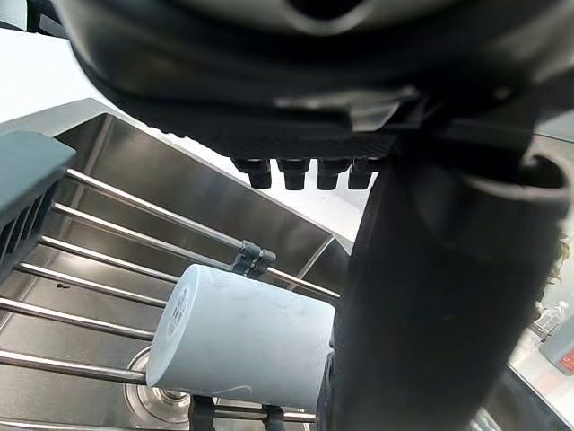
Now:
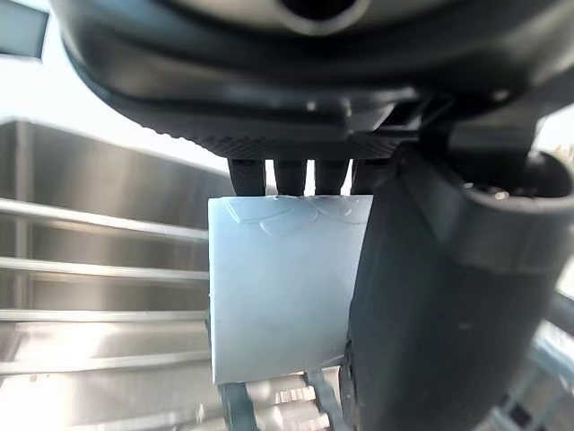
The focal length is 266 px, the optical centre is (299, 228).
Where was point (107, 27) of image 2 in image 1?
on the gripper
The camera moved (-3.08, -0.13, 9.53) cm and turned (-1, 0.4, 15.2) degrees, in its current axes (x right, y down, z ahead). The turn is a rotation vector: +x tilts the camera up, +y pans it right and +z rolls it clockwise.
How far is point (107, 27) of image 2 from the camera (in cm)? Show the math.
Same point in image 1: it moves with the camera, so can't triangulate
Estimated depth ≈ 3.8 cm
